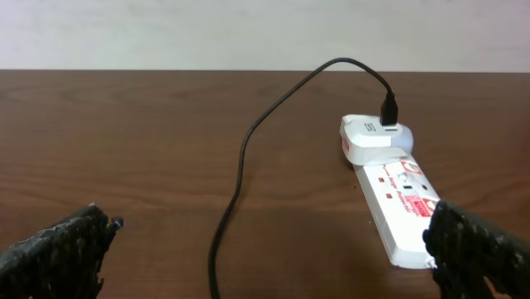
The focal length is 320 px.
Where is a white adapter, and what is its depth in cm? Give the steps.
Position in the image: (401, 197)
Opposite edges: (366, 115), (430, 266)
Apparent span = √((430 - 366)² + (266 - 115)²) = 164 px
True span ≈ 15.7 cm
Depth = focal length × true span / apparent span = 320 × 15.7 / 164 = 30.6 cm
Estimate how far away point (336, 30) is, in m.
0.586
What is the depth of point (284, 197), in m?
0.338
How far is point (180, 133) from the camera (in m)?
0.444
